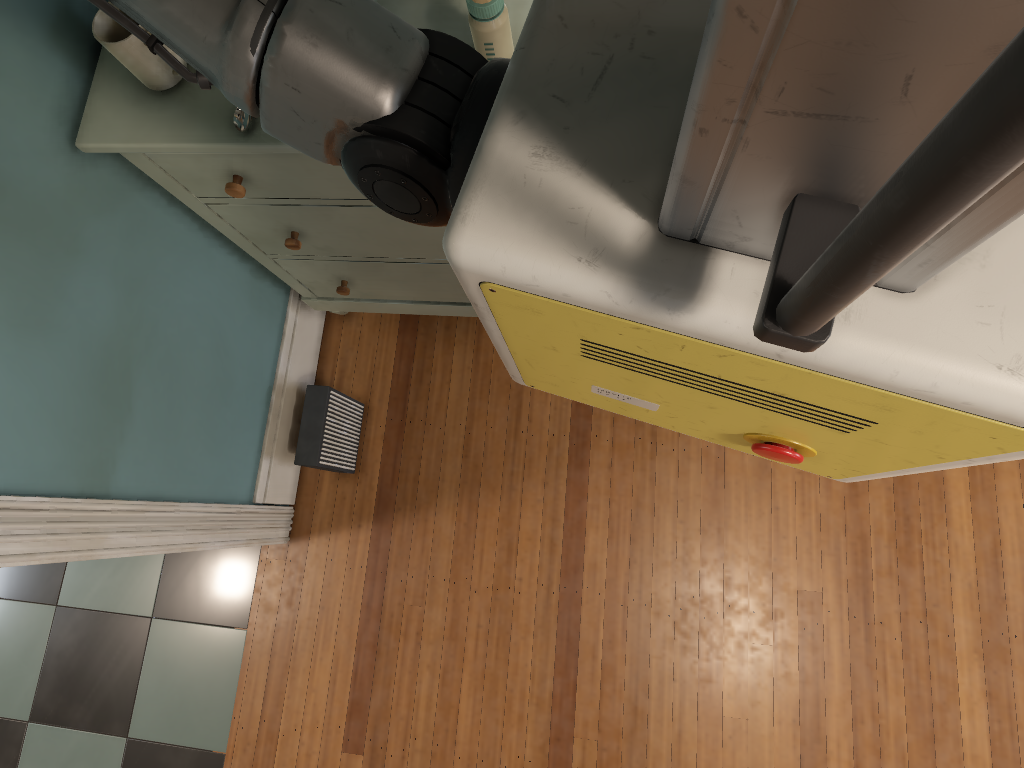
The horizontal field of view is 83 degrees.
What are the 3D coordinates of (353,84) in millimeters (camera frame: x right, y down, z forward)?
(-96, -181, 350)

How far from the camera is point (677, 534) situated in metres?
1.485

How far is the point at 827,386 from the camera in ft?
0.865

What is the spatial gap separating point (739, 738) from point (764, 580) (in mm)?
367

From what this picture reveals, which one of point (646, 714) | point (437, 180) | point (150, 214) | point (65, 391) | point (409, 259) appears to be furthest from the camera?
point (646, 714)

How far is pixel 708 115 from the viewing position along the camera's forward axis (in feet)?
0.582

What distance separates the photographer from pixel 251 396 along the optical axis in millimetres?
1423

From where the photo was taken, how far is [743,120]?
0.578 ft

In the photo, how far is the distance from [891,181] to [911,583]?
5.374 feet

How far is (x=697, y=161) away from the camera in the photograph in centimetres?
20.0

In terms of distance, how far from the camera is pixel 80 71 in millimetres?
916

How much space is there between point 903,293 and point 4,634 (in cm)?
226.8

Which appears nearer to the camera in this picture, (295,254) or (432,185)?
(432,185)

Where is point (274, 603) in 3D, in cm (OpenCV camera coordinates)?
(-64.6, 59.7, 157.5)

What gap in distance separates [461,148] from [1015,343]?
29.4 centimetres

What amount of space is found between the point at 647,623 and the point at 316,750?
2.963 feet

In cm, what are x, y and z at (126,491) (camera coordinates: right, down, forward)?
(-70.2, 19.6, 105.5)

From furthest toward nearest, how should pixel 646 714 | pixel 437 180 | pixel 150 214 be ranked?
pixel 646 714 > pixel 150 214 > pixel 437 180

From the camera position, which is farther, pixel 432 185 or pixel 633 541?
pixel 633 541

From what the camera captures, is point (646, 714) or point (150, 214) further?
point (646, 714)

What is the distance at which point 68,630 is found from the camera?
5.347 feet

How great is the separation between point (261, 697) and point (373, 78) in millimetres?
1651

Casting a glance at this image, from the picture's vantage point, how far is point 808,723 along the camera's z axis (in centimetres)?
135.6
